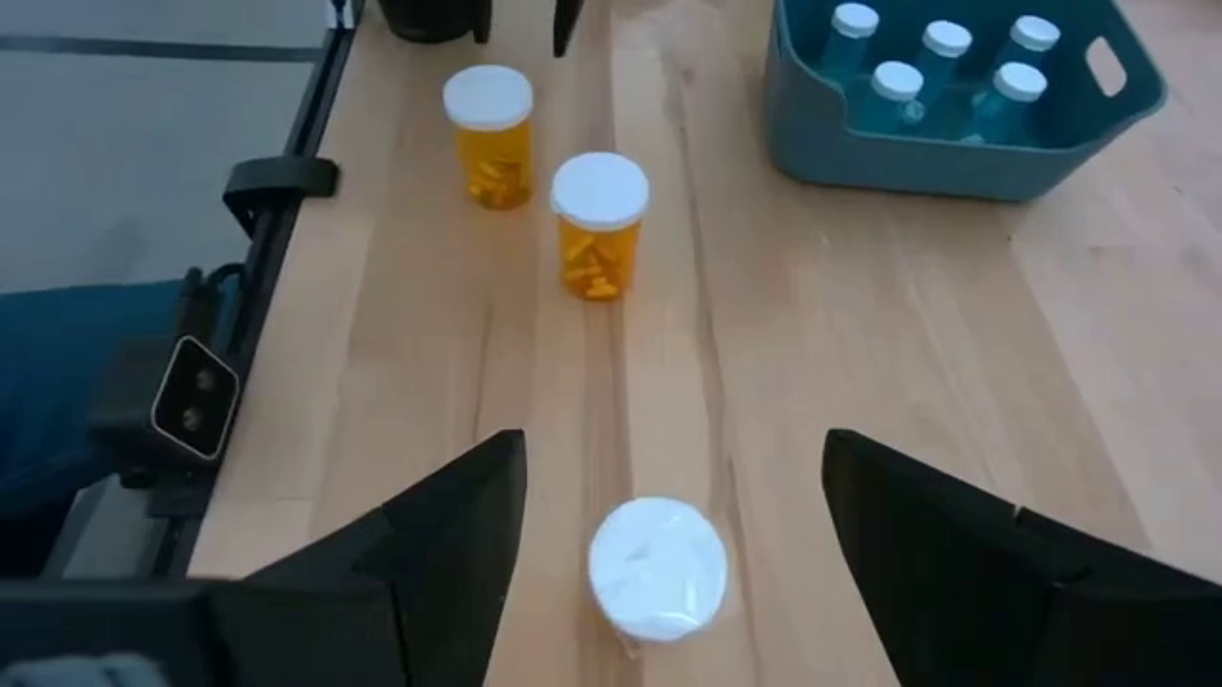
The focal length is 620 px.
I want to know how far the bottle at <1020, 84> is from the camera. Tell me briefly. The bottle at <1020, 84> sits 344 millimeters from the camera.
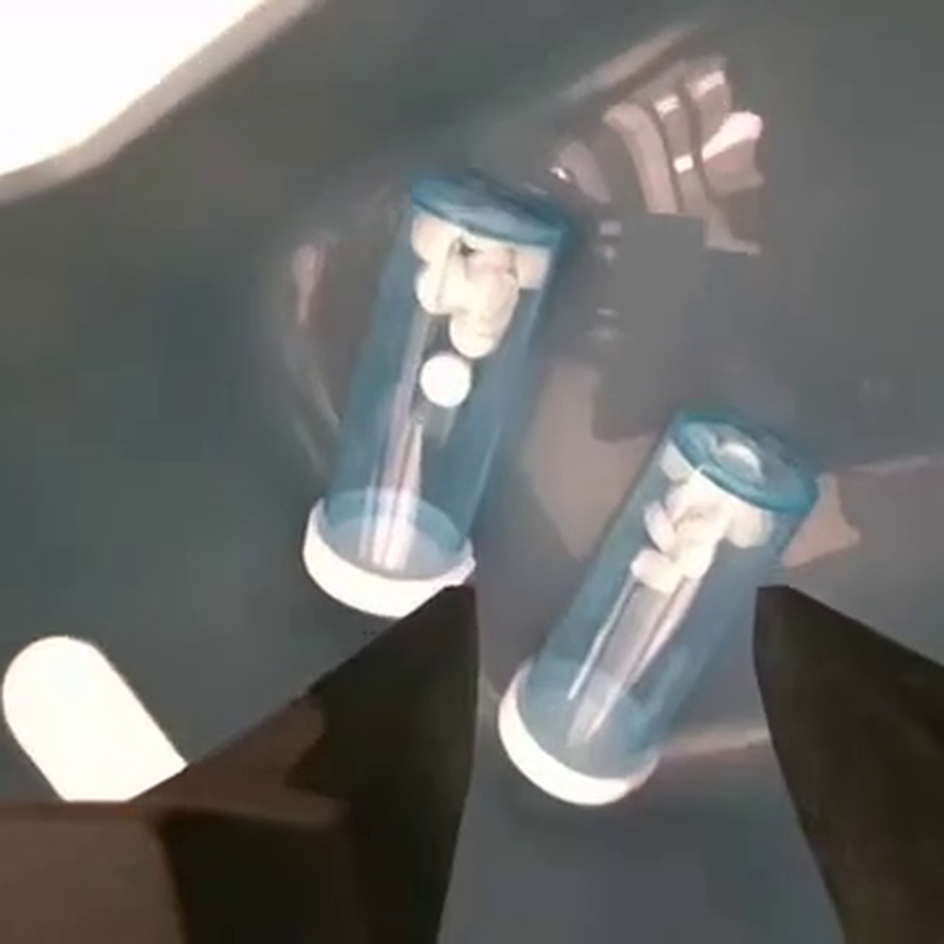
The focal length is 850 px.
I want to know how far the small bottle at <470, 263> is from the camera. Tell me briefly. The small bottle at <470, 263> sits 120 millimeters from the camera.
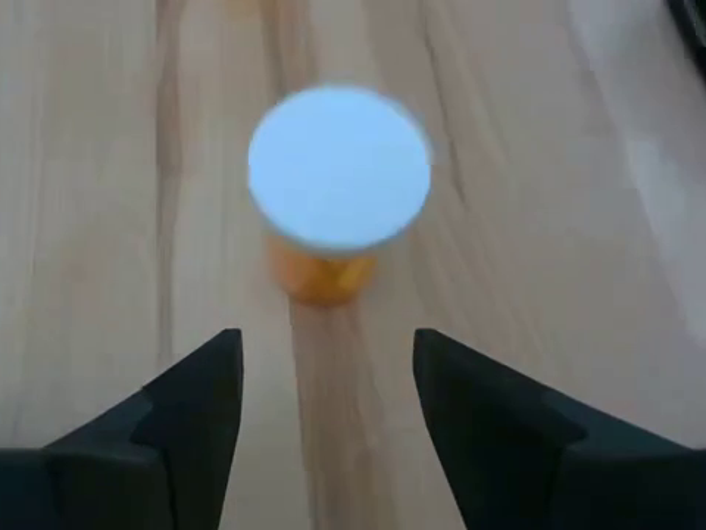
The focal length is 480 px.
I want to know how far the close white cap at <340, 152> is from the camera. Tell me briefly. The close white cap at <340, 152> sits 116 millimeters from the camera.
